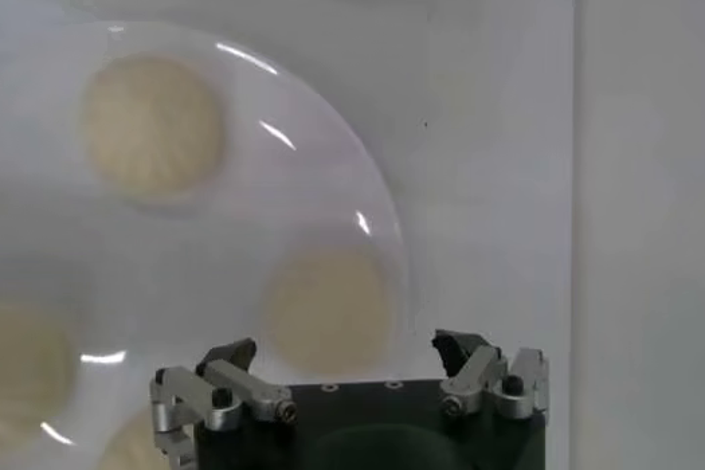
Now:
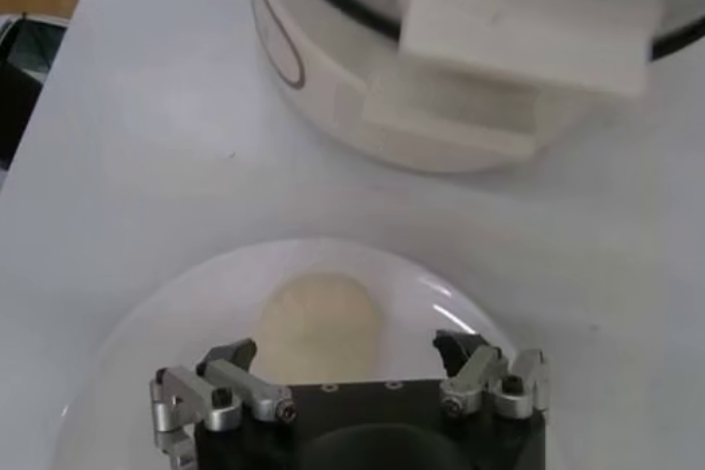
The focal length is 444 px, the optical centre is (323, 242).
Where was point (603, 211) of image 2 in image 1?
[439, 16]
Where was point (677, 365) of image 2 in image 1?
[499, 153]
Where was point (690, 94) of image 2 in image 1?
out of view
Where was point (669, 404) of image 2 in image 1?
[492, 185]
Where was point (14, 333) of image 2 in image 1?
out of view
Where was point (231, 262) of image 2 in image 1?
[48, 47]
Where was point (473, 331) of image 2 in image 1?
[324, 121]
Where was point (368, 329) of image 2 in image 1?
[219, 122]
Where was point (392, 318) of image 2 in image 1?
[243, 111]
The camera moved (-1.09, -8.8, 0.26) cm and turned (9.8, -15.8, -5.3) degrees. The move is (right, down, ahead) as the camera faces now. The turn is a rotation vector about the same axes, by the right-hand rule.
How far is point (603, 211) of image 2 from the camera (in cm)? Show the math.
Match in image 1: (439, 16)
Lens distortion: small
Corrected for the turn = (439, 16) rotated by (-9.8, 15.8, 5.3) degrees = (589, 102)
Disparity in y = 102 - 211 = -109 px
Pixels from centre = 102 - 242 = -140 px
Depth = (focal length * move down - pixels from centre * move ahead) / disparity = (444 * (-8.8) - (-140) * 0.26) / (-109) = (-3907.2 - (-36.4)) / (-109) = -3870.8 / (-109) = 35.5 cm
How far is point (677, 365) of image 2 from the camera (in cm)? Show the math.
Match in image 1: (499, 153)
Lens distortion: small
Corrected for the turn = (499, 153) rotated by (-9.8, 15.8, 5.3) degrees = (663, 247)
Disparity in y = 247 - 365 = -118 px
Pixels from centre = 247 - 242 = 5 px
Depth = (focal length * move down - pixels from centre * move ahead) / disparity = (444 * (-8.8) - 5 * 0.26) / (-118) = (-3907.2 - 1.3) / (-118) = -3908.5 / (-118) = 33.1 cm
